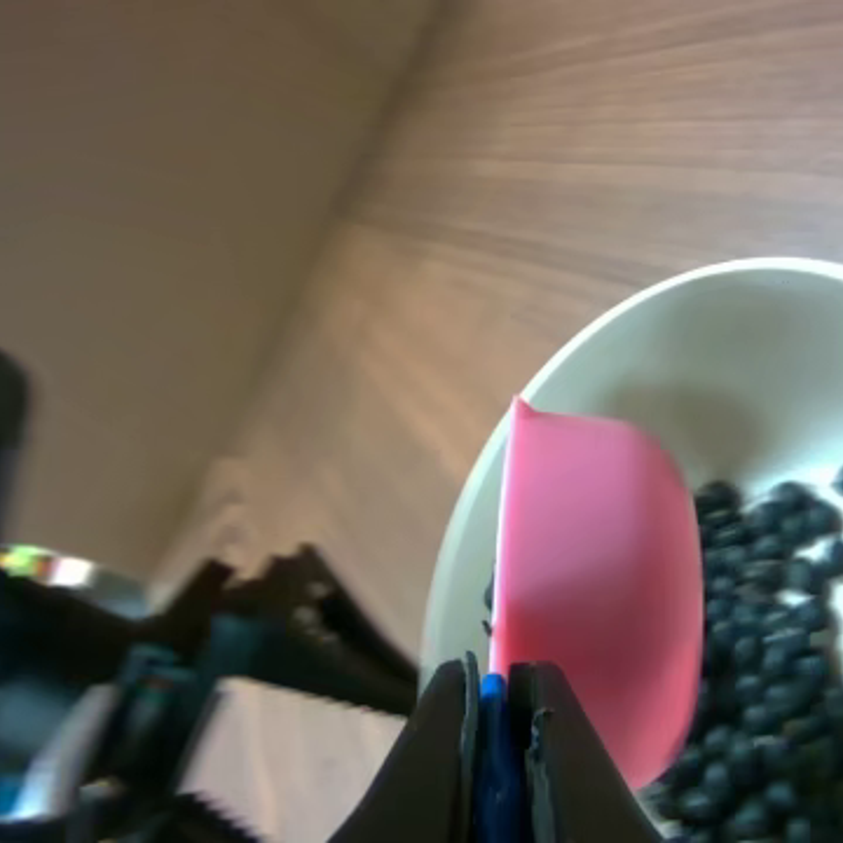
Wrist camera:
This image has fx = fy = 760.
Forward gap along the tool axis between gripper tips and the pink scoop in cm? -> Approximately 2.6 cm.
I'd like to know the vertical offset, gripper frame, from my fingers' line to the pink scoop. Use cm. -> Up by 0.2 cm.
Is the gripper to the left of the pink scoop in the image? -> Yes.
